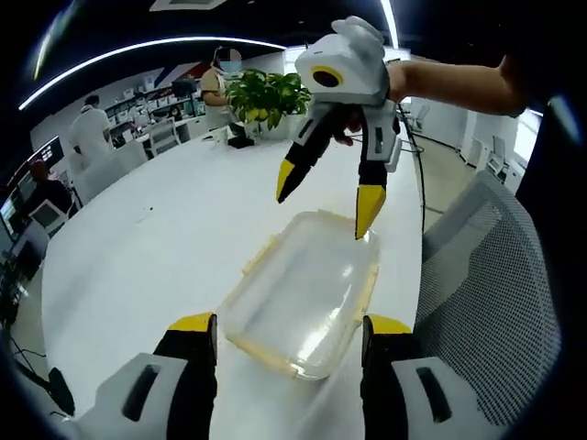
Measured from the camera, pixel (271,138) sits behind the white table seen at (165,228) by 40.5 cm.
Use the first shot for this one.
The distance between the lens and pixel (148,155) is 228.4 cm.
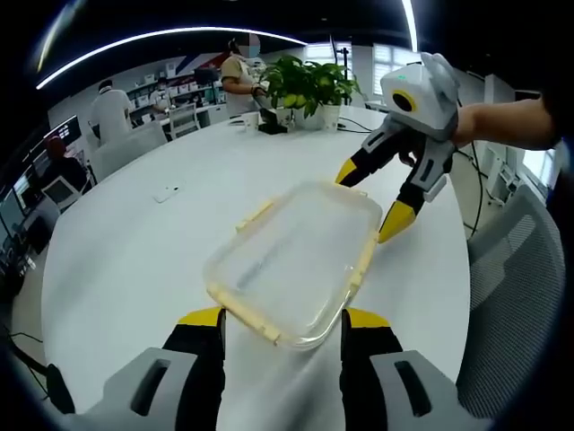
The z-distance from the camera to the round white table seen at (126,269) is 21.2 cm.
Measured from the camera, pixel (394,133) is 17.4 cm away.
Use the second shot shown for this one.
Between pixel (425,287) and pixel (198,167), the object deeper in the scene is pixel (198,167).
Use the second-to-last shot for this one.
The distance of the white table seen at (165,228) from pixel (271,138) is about 57.7 cm.
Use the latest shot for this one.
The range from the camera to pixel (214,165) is 46.1 cm.
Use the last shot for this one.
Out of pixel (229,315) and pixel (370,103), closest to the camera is pixel (229,315).
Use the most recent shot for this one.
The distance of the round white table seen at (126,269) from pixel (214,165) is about 33.9 cm.
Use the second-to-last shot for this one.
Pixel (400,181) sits 44.8 cm from the camera.
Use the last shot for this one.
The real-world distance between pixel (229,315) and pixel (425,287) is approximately 23.3 cm.
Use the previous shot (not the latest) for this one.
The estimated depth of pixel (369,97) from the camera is 13.0 cm.
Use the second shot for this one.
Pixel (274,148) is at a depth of 53.1 cm.
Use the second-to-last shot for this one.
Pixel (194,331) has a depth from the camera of 7.3 cm.
